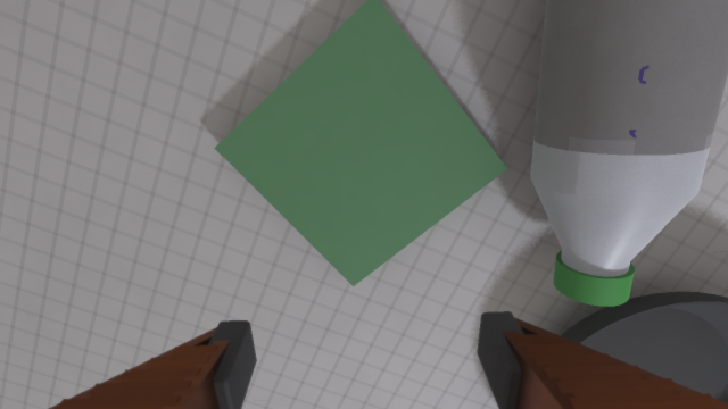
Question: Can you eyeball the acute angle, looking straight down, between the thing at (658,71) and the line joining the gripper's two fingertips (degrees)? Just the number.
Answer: 89

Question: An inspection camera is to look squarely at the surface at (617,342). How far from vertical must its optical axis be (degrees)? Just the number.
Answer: 0

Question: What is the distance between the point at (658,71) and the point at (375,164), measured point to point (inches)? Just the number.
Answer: 4

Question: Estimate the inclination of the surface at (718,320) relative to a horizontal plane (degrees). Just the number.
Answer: 27

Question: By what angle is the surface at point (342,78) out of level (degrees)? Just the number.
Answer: 0

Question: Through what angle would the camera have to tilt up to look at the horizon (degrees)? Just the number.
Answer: 71

